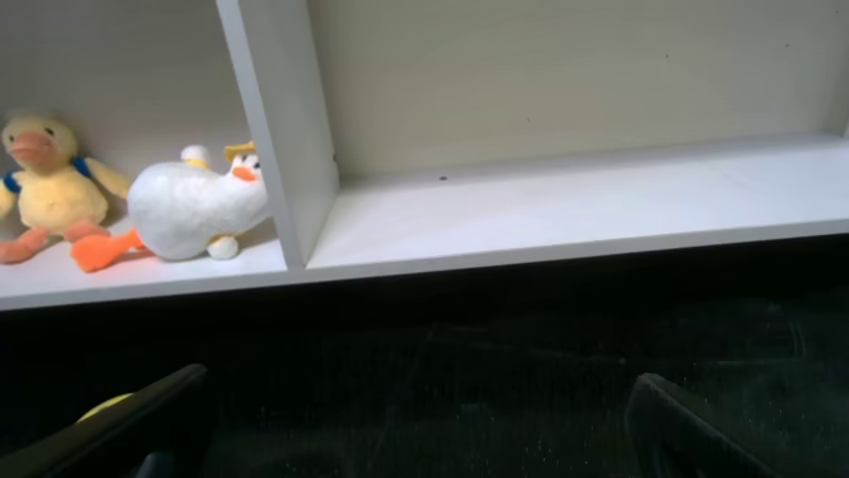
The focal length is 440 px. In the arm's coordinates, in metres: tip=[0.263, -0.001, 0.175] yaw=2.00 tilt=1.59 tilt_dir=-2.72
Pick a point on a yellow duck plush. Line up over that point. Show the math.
Yellow duck plush: pixel (55, 191)
Where the gripper would land: below the picture
Gap right in the picture ≈ -0.333 m
Gap up in the picture ≈ 0.279 m
Picture right, in the arm's axes = (cos(yaw), sin(yaw)) = (cos(2.00), sin(2.00)) = (-0.416, 0.909)
Picture up, in the arm's axes = (-sin(yaw), cos(yaw)) = (-0.909, -0.416)
Move = gap right * picture right + gap up * picture up = -0.333 * (-0.416, 0.909) + 0.279 * (-0.909, -0.416) = (-0.115, -0.419) m
Goal = tip + move = (0.263, -0.001) + (-0.115, -0.419) = (0.148, -0.420) m
Length of the move = sqrt((-0.115)^2 + (-0.419)^2) = 0.434 m
Lined up before the move (within 0.02 m)? 0.434 >= 0.02, so no
